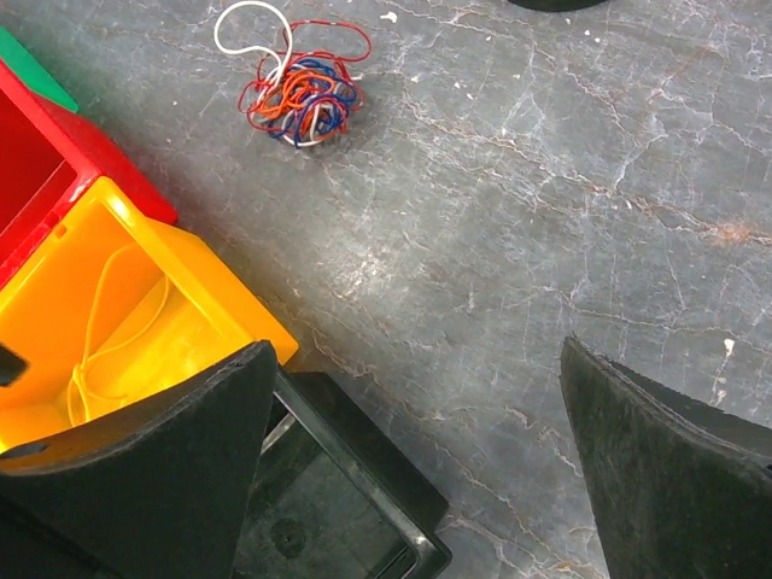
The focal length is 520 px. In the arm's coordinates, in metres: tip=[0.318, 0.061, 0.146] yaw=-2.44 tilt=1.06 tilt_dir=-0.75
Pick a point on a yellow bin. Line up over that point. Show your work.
Yellow bin: at (123, 308)
Spot straight below the gripper: (469, 362)
Error right in the picture ~ -0.211 m
Error up in the picture ~ 0.034 m
Picture right, in the arm's axes = (cos(yaw), sin(yaw)) = (cos(-2.44), sin(-2.44)) = (-0.764, -0.645)
Picture up, in the arm's axes = (-sin(yaw), cos(yaw)) = (0.645, -0.764)
Move = error right * picture right + error up * picture up = -0.211 * (-0.764, -0.645) + 0.034 * (0.645, -0.764) = (0.183, 0.110) m
New position = tip + move = (0.318, 0.061) + (0.183, 0.110) = (0.501, 0.171) m
Length of the move = sqrt(0.183**2 + 0.110**2) = 0.214 m
Lined up already (within 0.02 m)? 0.214 >= 0.02, so no
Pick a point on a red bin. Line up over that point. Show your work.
Red bin: at (12, 156)
Spot straight below the gripper: (469, 362)
Error right in the picture ~ -0.285 m
Error up in the picture ~ 0.131 m
Picture right, in the arm's axes = (cos(yaw), sin(yaw)) = (cos(-2.44), sin(-2.44)) = (-0.764, -0.645)
Picture up, in the arm's axes = (-sin(yaw), cos(yaw)) = (0.645, -0.764)
Move = error right * picture right + error up * picture up = -0.285 * (-0.764, -0.645) + 0.131 * (0.645, -0.764) = (0.302, 0.084) m
New position = tip + move = (0.318, 0.061) + (0.302, 0.084) = (0.620, 0.145) m
Length of the move = sqrt(0.302**2 + 0.084**2) = 0.313 m
Lined up already (within 0.02 m)? 0.313 >= 0.02, so no
